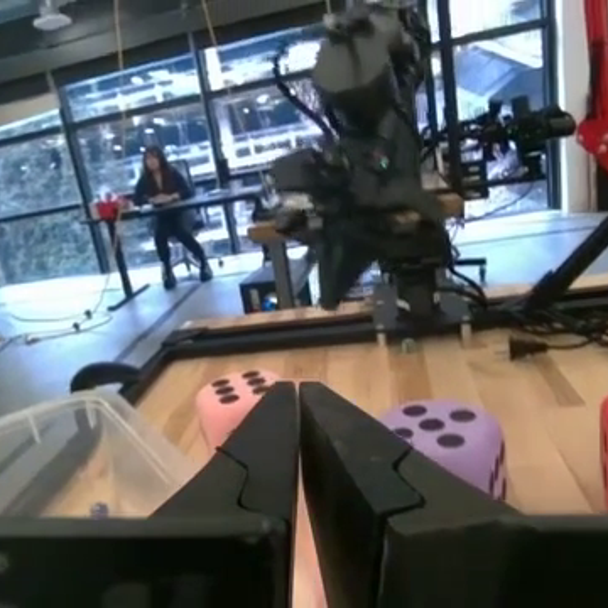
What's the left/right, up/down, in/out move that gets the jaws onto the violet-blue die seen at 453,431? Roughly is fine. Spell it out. right by five inches, down by six inches, forward by eight inches
